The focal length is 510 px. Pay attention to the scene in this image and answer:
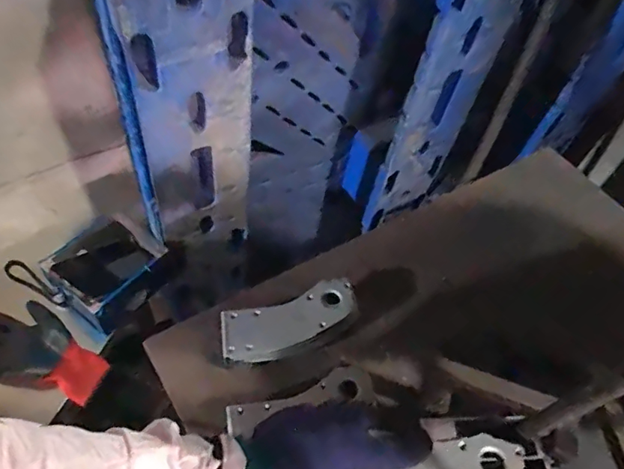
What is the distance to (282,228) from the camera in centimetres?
112.6

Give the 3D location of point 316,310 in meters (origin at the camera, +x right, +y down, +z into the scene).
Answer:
(0.005, 0.097, 0.648)

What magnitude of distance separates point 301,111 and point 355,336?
414 millimetres

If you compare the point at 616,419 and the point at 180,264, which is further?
the point at 180,264

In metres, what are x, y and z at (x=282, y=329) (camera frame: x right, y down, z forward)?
(-0.037, 0.118, 0.628)

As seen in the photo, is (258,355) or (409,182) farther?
(409,182)

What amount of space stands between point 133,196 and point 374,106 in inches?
18.35

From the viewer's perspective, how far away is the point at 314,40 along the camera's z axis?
792 millimetres

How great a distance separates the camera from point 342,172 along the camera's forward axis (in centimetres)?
106.9

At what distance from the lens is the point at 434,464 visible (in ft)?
1.50

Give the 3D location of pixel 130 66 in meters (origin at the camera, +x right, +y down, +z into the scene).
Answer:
(-0.198, -0.183, 0.554)

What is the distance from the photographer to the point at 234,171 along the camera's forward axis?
735mm

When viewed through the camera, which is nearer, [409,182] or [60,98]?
[60,98]

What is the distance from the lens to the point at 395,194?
1031 millimetres

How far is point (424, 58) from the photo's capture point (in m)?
0.77

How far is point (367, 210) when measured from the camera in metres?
1.04

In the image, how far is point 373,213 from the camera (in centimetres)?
104.9

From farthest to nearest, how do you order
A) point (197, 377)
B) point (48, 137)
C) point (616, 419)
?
1. point (48, 137)
2. point (197, 377)
3. point (616, 419)

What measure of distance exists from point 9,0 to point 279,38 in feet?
1.33

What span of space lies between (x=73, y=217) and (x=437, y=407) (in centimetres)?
67.5

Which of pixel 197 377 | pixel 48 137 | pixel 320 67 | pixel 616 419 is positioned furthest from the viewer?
pixel 320 67

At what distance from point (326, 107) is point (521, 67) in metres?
0.32

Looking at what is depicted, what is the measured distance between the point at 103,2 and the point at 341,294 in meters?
0.44
